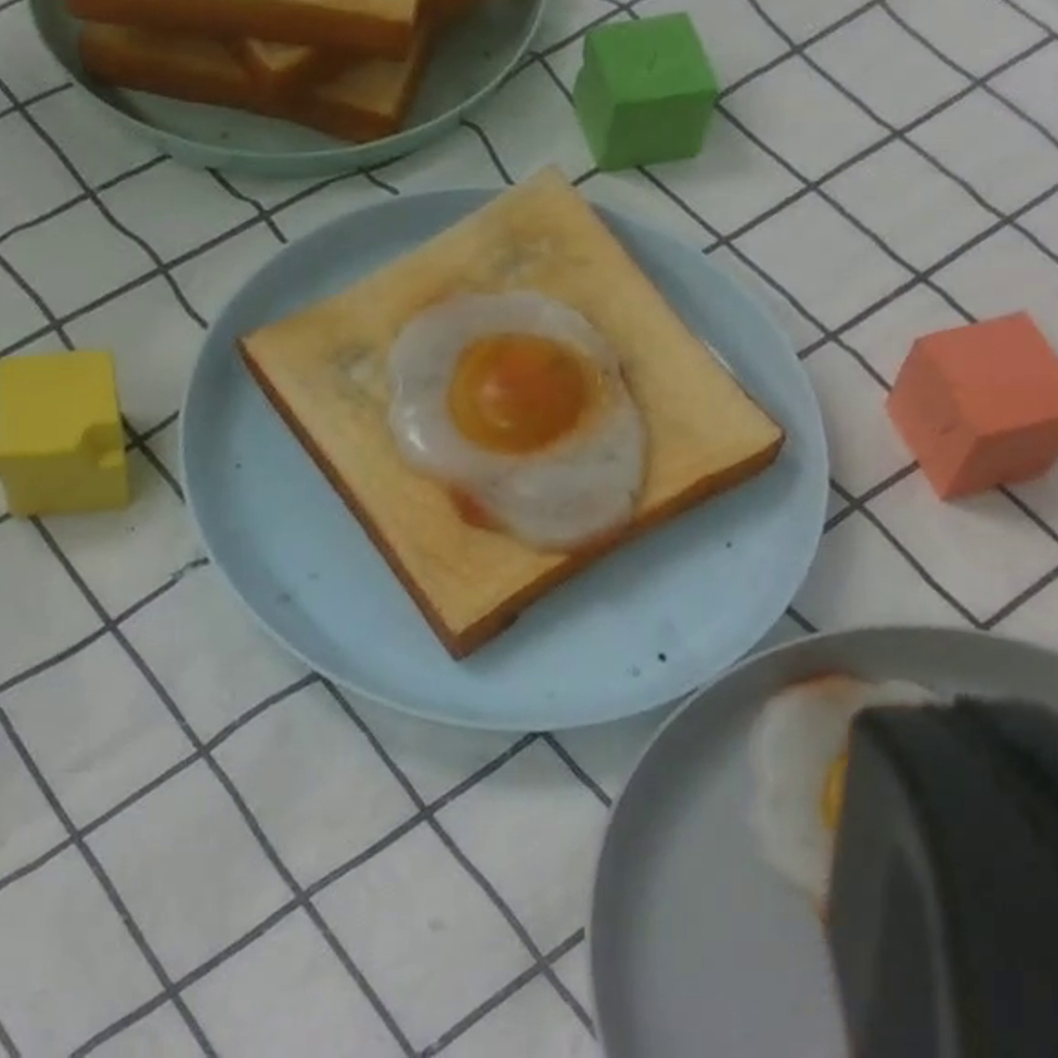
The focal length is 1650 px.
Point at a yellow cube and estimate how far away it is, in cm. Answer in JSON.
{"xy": [55, 388], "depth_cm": 47.6}
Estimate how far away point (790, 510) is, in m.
0.479
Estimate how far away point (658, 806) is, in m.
0.430
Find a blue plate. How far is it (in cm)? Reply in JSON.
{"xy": [673, 603], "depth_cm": 47.0}
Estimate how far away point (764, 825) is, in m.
0.429
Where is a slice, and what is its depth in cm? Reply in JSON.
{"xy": [534, 242], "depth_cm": 50.9}
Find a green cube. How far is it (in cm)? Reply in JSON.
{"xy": [649, 86], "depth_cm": 53.8}
